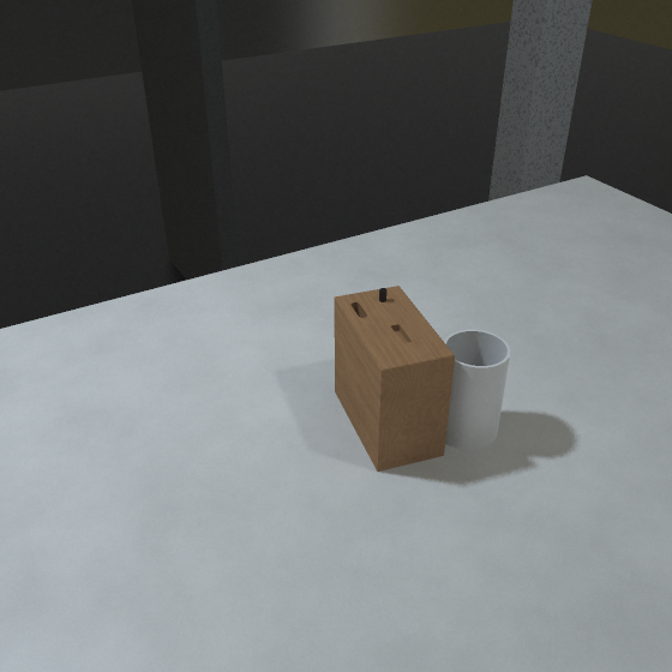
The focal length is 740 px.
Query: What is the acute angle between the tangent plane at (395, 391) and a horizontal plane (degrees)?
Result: 90 deg.
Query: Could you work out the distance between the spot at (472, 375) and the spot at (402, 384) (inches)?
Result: 1.8 inches.
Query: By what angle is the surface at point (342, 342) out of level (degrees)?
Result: 90 deg.
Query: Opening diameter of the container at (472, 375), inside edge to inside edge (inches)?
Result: 1.5 inches.
